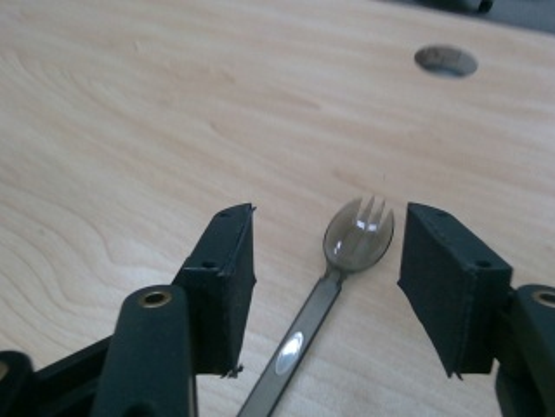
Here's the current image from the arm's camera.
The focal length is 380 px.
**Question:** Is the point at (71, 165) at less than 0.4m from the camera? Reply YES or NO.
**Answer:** YES.

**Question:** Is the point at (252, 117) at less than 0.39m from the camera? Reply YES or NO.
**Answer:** YES.

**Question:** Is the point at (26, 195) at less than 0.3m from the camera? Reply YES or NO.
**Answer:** YES.

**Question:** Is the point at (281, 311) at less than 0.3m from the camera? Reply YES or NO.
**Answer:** YES.

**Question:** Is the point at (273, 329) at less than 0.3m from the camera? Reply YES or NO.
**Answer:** YES.

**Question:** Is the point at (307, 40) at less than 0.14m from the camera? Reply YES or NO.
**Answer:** NO.

